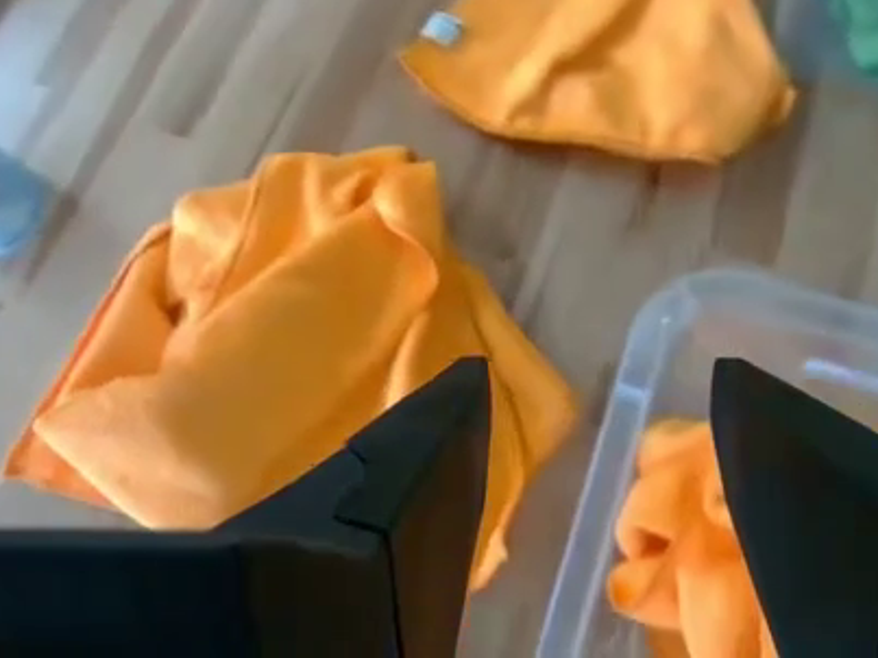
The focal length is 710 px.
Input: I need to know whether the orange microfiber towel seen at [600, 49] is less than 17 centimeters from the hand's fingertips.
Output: No.
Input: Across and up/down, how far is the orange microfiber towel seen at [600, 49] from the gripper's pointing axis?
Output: Right by 2.2 centimeters, up by 3.7 centimeters.
